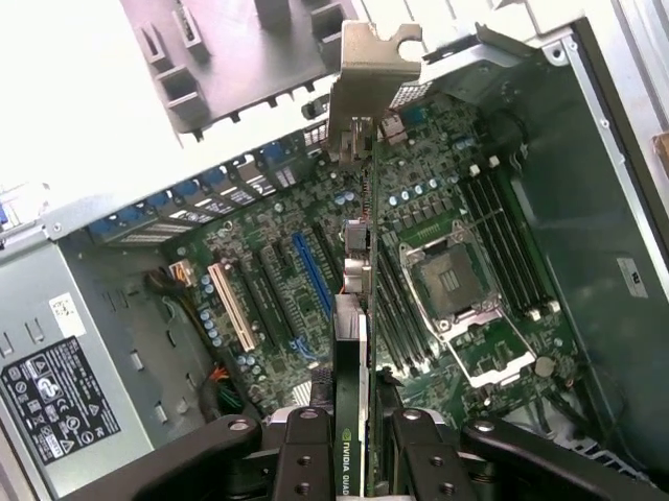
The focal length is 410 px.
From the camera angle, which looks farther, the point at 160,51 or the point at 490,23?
the point at 160,51

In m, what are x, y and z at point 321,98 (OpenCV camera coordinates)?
(-0.007, -0.091, 0.239)

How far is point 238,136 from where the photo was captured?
0.778 feet

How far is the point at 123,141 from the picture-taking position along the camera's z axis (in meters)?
0.40

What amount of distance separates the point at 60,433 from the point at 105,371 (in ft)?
0.15

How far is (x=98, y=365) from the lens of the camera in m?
0.24

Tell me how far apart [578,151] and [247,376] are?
0.33m

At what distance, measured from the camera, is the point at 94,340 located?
0.24m

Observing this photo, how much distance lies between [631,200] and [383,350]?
0.764 feet

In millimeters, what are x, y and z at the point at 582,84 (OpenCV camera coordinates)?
(149, -102, 243)

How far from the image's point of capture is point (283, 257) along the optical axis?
38.0 cm

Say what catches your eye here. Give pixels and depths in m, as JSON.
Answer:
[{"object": "motherboard", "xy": [281, 239], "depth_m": 0.389}, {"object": "CPU socket", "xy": [459, 283], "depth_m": 0.392}, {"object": "gpu", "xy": [355, 346], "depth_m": 0.135}]

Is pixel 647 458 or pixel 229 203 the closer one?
pixel 229 203

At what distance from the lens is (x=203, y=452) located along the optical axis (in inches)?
3.48

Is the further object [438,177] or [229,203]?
[438,177]

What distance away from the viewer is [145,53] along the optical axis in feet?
1.23

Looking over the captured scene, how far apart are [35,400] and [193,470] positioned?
8.64 inches

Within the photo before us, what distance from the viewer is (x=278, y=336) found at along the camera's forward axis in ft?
1.28
